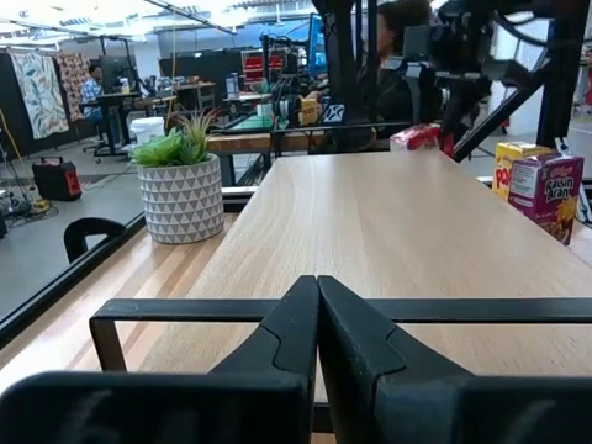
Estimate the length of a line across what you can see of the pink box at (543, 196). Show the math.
Actual size: about 8.2 cm
Edge pixels: (510, 192), (576, 201)
Apparent size = sqrt((576 - 510)^2 + (201 - 192)^2) = 67 px
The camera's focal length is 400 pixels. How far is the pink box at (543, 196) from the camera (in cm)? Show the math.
Depth = focal length * actual size / apparent size = 400 * 8.2 / 67 = 49.0 cm
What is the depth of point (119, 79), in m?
4.94
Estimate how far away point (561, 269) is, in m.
0.19
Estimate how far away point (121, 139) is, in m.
5.89
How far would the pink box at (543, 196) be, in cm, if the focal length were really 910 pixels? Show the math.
Depth = focal length * actual size / apparent size = 910 * 8.2 / 67 = 111.4 cm
